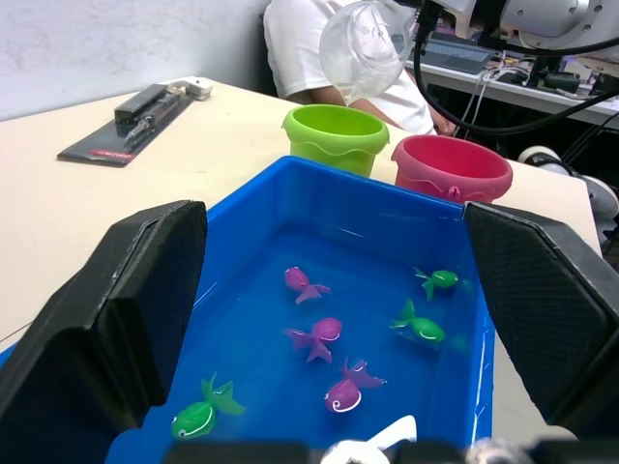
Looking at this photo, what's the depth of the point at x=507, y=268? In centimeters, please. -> Approx. 7.8 cm.
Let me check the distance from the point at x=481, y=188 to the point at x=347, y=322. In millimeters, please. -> Approx. 166 mm.
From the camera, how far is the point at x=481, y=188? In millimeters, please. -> Approx. 325 mm.
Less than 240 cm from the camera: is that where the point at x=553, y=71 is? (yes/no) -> Yes.
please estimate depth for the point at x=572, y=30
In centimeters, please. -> Approx. 28.3 cm.
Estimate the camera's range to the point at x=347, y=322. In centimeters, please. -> Approx. 27.1 cm.
